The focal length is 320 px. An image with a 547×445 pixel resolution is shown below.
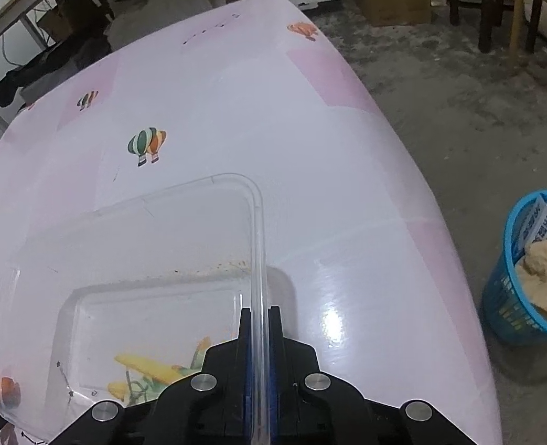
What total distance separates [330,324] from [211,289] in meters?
0.071

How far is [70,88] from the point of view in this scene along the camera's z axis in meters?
0.486

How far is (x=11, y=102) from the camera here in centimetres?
91.5

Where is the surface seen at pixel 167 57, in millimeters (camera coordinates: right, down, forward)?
(-148, -236, 398)

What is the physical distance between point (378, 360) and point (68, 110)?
1.754 ft

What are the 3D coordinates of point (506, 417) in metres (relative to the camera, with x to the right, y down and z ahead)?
(0.457, 0.365, 0.413)

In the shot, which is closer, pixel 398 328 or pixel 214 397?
pixel 214 397

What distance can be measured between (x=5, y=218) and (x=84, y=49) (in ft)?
3.239

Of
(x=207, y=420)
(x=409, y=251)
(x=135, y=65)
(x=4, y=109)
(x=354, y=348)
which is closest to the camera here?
(x=207, y=420)

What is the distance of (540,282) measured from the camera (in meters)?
0.354

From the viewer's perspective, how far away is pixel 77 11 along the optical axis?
1255 mm

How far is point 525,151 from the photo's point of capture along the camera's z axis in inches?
26.92

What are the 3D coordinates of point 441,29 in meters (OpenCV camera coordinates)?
(0.714, -0.828, 1.052)

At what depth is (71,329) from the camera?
202mm

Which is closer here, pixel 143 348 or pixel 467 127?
pixel 143 348

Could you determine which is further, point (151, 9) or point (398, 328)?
point (151, 9)

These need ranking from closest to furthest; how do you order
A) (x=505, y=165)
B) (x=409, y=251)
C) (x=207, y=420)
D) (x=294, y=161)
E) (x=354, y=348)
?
(x=207, y=420), (x=354, y=348), (x=409, y=251), (x=294, y=161), (x=505, y=165)

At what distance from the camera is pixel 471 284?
1.872 ft

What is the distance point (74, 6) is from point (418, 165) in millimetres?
1864

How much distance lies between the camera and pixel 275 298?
6.94 inches

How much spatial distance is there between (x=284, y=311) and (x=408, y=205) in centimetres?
10.4

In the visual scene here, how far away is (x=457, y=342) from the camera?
145 mm

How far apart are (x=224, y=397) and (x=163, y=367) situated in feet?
0.382
